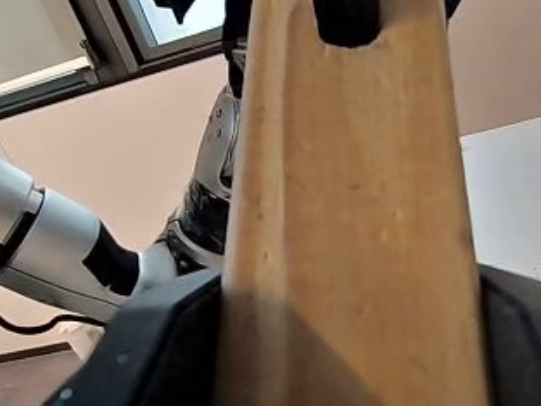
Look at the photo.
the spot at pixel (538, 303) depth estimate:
6.9 cm
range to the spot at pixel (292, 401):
7.4 cm
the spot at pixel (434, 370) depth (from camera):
7.2 cm
